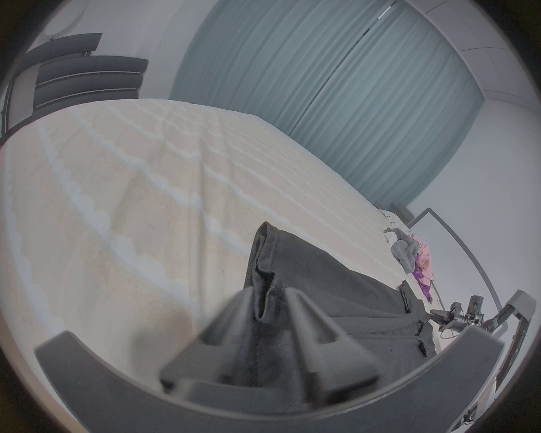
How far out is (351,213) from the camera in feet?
1.603

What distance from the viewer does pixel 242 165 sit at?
0.271 meters

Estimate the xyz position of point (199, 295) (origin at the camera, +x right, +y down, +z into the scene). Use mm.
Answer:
(-50, 56, 91)

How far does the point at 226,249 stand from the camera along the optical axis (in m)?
0.132

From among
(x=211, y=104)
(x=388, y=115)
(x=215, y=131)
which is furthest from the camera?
(x=211, y=104)

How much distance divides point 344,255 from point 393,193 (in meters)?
1.869

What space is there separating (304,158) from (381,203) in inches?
58.04

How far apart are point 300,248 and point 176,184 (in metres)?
0.157

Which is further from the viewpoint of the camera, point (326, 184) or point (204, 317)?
point (326, 184)

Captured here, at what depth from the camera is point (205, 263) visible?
11.1cm

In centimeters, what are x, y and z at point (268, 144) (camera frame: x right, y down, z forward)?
(-0.4, -26.9, 51.4)

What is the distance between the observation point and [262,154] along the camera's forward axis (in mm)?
385

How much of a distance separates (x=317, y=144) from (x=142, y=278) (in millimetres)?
1650

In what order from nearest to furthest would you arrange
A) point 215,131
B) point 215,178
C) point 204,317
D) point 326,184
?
point 204,317, point 215,178, point 215,131, point 326,184

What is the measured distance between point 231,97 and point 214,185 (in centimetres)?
175.5

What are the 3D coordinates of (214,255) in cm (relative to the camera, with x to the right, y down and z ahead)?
(-4.9, 3.4, 12.1)

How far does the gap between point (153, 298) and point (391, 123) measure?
1.954 meters

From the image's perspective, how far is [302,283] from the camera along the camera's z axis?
13.2 cm

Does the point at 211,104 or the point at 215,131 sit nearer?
the point at 215,131

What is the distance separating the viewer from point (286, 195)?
282mm

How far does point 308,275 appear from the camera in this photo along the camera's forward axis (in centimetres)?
14.3

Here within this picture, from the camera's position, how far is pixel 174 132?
226 millimetres
